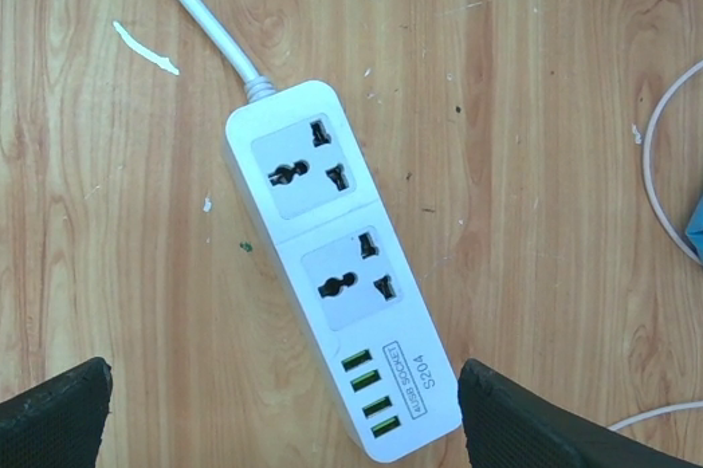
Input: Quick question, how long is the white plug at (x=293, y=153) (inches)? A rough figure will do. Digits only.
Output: 6
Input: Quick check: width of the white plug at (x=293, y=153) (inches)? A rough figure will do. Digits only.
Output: 2
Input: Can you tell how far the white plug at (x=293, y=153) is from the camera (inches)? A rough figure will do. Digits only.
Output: 9
